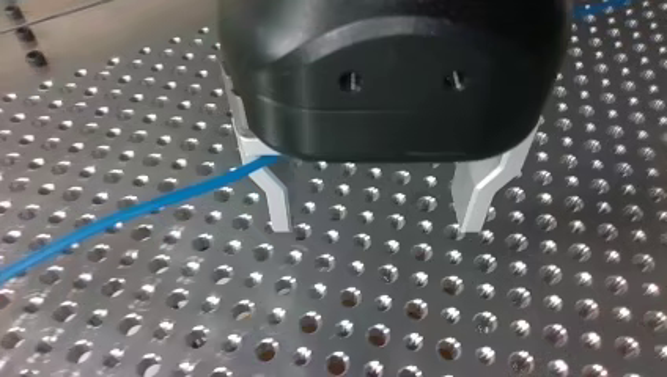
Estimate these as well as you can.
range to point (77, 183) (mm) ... 236
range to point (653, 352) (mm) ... 193
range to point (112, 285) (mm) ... 204
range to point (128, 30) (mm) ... 313
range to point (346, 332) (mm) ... 195
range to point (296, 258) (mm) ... 216
